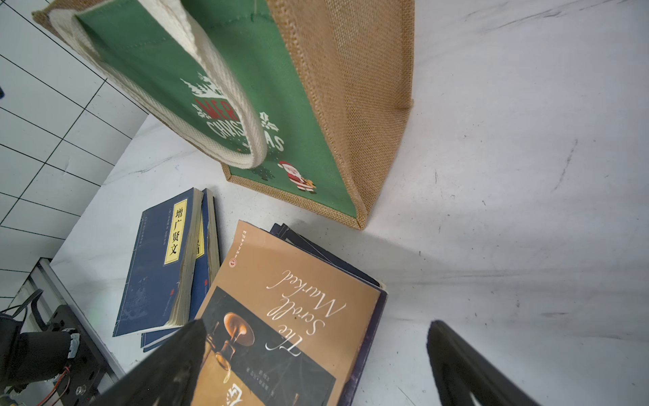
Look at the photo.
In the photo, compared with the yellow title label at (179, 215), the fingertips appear lower.
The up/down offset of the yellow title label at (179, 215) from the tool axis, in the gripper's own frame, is 0.09 meters down.
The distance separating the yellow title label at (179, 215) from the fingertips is 0.34 meters.
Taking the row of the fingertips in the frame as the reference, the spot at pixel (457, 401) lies below it.
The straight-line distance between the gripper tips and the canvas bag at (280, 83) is 0.13 meters.
